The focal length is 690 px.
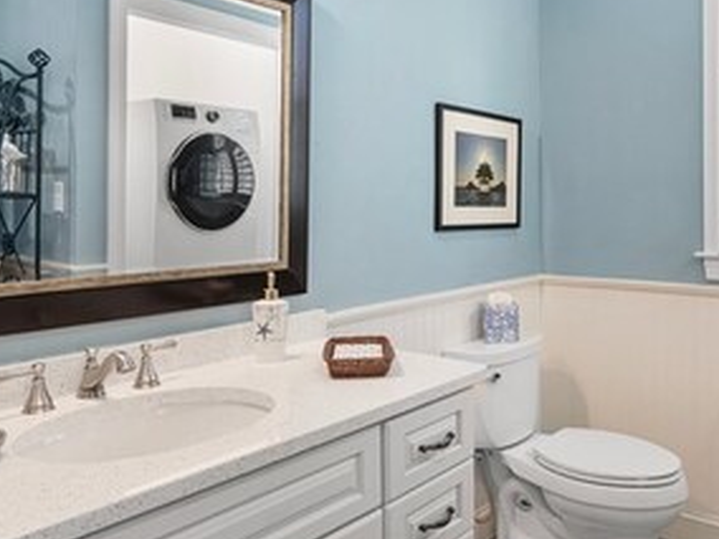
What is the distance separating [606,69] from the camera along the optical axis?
261 centimetres

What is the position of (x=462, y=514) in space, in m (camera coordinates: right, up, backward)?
(0.25, -0.57, -1.64)

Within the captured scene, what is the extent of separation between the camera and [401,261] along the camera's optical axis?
2274mm

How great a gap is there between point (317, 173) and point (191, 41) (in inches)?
19.9

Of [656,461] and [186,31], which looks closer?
[186,31]

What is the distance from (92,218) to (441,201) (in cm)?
121

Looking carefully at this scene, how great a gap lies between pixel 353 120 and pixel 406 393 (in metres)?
0.95

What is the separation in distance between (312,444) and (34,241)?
70 centimetres

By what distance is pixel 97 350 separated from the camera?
155 centimetres

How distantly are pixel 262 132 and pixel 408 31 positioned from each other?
0.73 meters

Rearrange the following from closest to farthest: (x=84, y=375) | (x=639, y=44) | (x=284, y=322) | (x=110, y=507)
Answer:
(x=110, y=507), (x=84, y=375), (x=284, y=322), (x=639, y=44)

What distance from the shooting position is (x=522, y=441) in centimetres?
244

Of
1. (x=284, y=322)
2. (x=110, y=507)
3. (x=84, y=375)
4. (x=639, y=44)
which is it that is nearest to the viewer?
(x=110, y=507)

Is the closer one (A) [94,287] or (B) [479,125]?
(A) [94,287]

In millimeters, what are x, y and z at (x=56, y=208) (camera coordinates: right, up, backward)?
(-607, 132, -1492)

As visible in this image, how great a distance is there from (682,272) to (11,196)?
2158mm

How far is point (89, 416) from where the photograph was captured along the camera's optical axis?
1.43 metres

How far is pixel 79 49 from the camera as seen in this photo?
150 centimetres

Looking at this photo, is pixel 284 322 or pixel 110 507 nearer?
pixel 110 507

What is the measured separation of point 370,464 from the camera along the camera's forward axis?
139cm

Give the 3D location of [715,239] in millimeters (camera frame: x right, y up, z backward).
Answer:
(1298, 112, -2348)

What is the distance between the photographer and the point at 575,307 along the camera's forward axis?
109 inches

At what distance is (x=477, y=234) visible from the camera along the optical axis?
255cm
